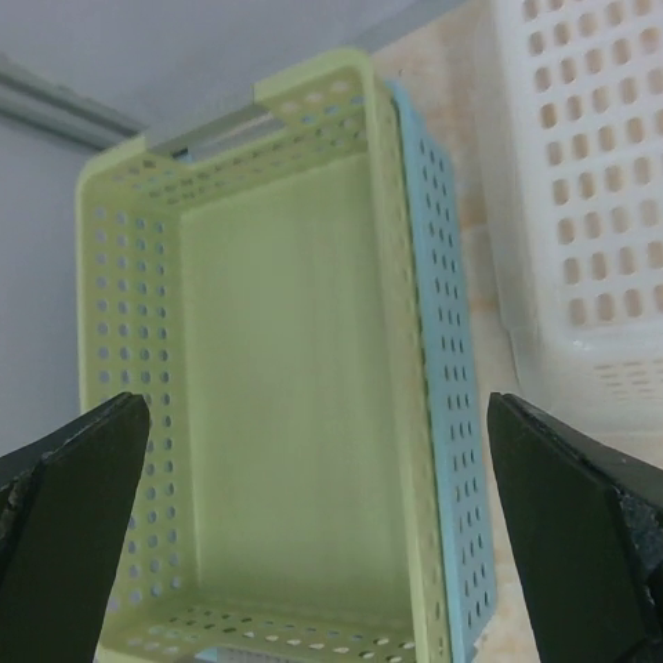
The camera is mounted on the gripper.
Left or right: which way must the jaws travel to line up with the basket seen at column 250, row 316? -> left
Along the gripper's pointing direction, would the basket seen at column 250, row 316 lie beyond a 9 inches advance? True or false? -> false
